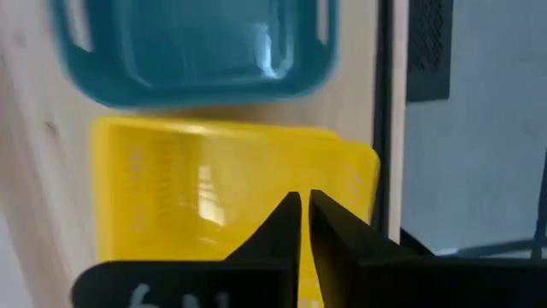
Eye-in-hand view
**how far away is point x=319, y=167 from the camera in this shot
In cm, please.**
Roughly 23.0 centimetres

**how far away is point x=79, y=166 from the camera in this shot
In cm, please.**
Roughly 26.0 centimetres

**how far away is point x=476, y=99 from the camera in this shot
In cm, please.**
Roughly 126.1 centimetres

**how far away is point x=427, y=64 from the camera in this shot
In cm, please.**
Roughly 57.6 centimetres

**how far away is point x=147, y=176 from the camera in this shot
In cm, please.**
Roughly 20.7 centimetres

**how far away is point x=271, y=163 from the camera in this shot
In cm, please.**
Roughly 23.2 centimetres

